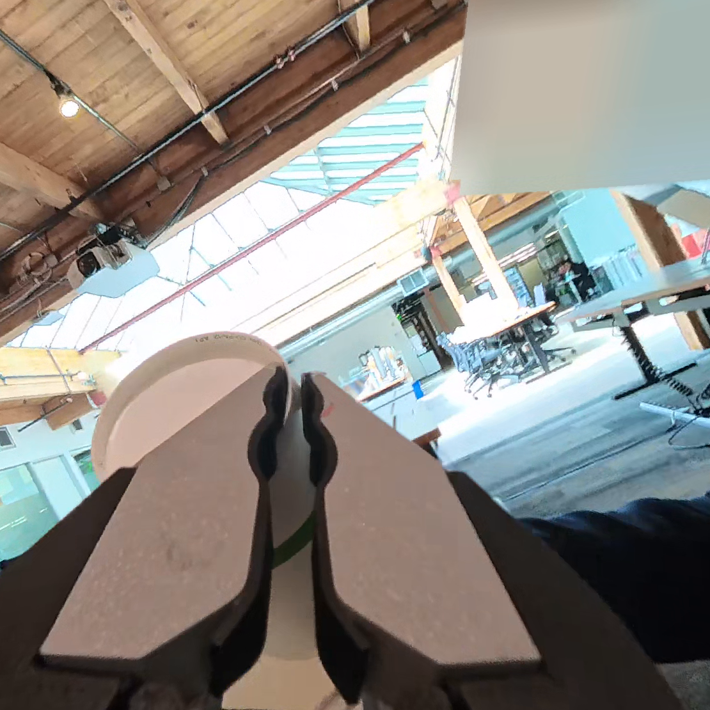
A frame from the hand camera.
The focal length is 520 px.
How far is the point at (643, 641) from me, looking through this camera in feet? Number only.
1.1
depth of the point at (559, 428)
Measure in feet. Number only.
12.8
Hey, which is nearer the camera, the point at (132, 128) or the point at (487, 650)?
point at (487, 650)
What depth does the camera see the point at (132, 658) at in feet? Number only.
0.2
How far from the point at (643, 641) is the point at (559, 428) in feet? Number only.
12.5
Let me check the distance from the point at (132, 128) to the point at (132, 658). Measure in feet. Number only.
14.9
